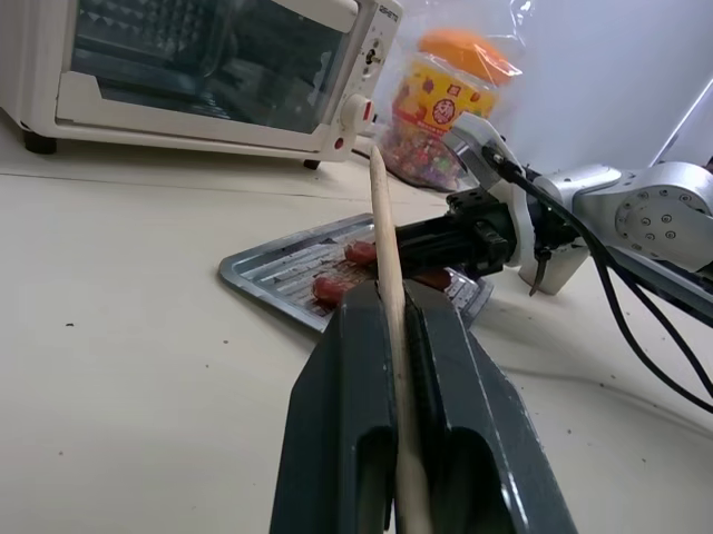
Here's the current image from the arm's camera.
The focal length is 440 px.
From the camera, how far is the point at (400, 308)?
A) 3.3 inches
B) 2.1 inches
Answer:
A)
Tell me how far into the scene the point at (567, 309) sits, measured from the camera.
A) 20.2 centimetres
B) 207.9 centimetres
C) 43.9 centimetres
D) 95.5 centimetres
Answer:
C)
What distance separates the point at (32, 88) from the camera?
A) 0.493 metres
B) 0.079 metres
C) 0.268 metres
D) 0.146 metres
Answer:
C)
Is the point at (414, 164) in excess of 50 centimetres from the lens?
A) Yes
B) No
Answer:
A)
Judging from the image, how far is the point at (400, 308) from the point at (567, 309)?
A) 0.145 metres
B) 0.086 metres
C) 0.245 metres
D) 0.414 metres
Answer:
D)
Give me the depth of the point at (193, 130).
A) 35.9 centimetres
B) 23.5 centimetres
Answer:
A)
